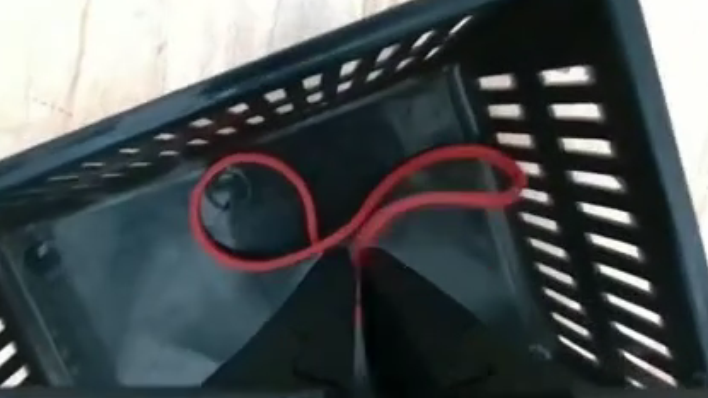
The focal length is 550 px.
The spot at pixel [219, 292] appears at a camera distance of 14.5 cm.
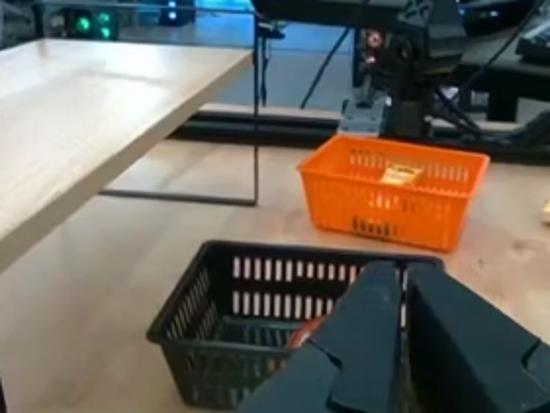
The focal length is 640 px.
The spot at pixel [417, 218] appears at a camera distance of 52.7 cm.
